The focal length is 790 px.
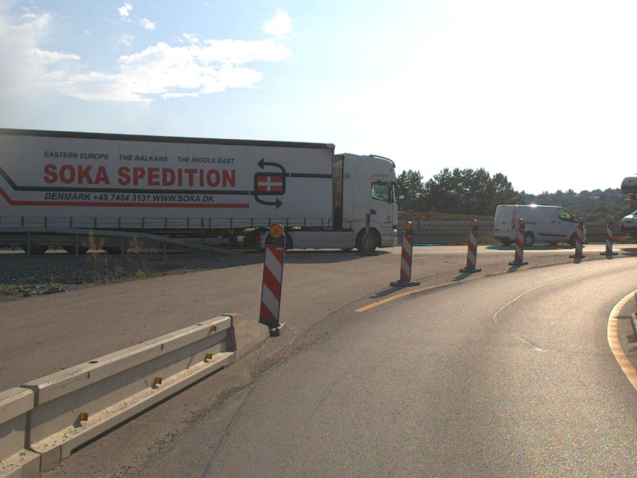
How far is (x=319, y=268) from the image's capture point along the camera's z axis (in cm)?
2300

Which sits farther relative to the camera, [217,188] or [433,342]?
[217,188]

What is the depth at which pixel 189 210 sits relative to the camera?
28.8m

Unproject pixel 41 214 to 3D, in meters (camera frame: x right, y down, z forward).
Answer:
(-9.27, -0.80, 27.22)

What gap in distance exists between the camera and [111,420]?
18.9 feet

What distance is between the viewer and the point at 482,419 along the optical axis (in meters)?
6.48

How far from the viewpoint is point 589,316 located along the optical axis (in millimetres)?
13973

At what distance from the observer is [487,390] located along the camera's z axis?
770 cm

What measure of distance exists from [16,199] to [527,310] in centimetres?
1867

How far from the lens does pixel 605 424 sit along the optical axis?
21.4 feet

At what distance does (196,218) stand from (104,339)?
18.7 m

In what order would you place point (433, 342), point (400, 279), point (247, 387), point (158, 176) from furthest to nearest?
point (158, 176) → point (400, 279) → point (433, 342) → point (247, 387)

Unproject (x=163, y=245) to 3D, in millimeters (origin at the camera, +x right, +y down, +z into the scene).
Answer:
(-4975, 192, 25788)

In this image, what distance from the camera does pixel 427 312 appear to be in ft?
46.2

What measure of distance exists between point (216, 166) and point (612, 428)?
23873 mm

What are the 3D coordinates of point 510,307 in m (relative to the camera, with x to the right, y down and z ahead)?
(3.71, 1.27, 15.03)

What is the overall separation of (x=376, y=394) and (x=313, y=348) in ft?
8.54

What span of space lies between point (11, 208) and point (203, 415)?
2236 cm

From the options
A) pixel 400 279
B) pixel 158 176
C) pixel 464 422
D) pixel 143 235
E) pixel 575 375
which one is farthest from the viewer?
pixel 158 176

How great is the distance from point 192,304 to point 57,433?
8.98m

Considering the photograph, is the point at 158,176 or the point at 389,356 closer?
the point at 389,356

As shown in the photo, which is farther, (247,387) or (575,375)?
(575,375)

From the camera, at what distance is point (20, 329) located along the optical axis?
10.9 metres
